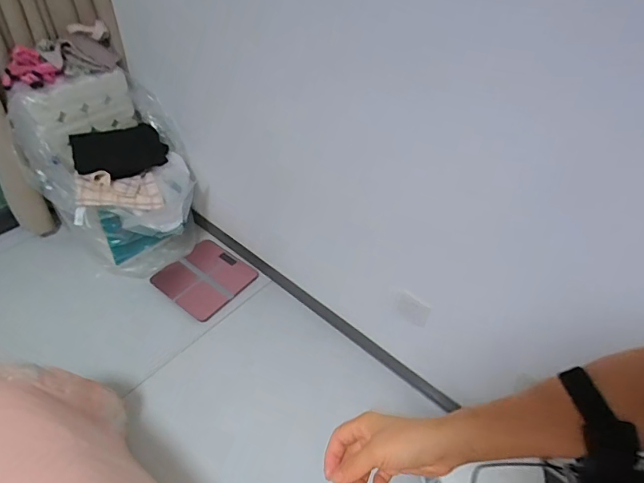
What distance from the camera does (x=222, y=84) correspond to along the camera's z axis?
118.7 centimetres

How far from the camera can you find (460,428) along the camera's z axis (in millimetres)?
376

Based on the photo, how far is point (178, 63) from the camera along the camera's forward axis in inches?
49.26

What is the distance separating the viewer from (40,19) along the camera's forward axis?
1292 mm

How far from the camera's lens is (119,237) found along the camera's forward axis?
144.2 cm

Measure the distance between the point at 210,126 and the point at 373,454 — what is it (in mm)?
1188

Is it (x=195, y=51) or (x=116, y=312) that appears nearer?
(x=195, y=51)

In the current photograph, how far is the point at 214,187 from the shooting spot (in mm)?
1554

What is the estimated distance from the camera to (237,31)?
97.6cm

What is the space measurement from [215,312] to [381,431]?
1.111 meters

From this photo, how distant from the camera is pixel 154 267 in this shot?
5.053 feet

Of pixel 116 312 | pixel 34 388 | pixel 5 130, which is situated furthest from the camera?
pixel 116 312

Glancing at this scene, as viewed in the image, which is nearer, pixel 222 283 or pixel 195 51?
pixel 195 51

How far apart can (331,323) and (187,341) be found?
45.4 cm

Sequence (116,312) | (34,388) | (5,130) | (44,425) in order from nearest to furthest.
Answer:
(44,425)
(34,388)
(5,130)
(116,312)

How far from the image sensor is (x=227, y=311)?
143.5 centimetres

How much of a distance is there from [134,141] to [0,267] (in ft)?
2.233

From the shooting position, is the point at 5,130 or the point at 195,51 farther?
the point at 5,130

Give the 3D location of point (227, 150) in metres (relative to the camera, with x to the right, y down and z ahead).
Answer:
(-0.302, -0.291, 1.399)

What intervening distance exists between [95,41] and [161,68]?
252mm

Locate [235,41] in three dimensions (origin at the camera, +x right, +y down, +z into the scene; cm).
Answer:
(-20.0, -46.5, 101.5)

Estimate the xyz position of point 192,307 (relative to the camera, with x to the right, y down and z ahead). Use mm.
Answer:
(-436, 220, 1467)

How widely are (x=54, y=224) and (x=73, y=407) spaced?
91.5 cm
